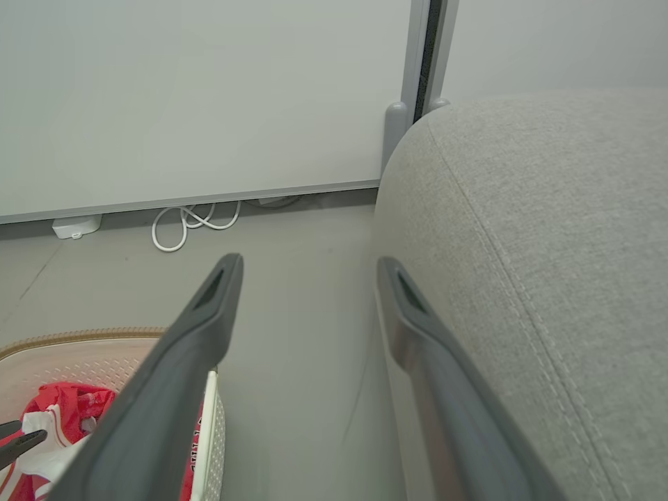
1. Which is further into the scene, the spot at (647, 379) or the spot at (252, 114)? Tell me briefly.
Probably the spot at (252, 114).
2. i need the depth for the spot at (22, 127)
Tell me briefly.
Roughly 21.5 in.
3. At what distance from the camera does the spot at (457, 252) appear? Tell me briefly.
9.1 in, roughly.
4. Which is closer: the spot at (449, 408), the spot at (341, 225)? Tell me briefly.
Closer: the spot at (449, 408)
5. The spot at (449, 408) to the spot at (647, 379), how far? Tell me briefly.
Roughly 5.2 in in a straight line.
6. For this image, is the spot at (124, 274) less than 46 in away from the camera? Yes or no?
yes
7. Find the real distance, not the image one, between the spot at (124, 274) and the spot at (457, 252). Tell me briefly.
Looks like 25.6 in.
